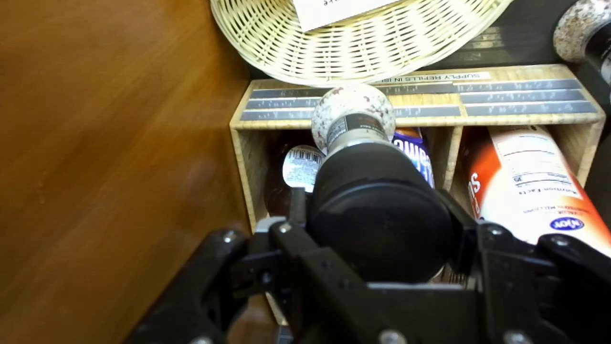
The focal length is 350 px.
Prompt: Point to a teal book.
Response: not found

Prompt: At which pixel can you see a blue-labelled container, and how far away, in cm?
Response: (x=415, y=150), 28.3 centimeters

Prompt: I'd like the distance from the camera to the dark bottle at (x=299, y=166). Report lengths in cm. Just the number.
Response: 35.2

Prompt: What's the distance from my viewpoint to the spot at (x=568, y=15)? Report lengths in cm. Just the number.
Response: 27.9

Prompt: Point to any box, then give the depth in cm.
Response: (x=522, y=107), 27.0 centimeters

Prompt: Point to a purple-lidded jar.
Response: not in the image

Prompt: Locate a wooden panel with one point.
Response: (x=119, y=166)

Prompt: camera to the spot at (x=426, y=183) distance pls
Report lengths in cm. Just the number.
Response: 14.1

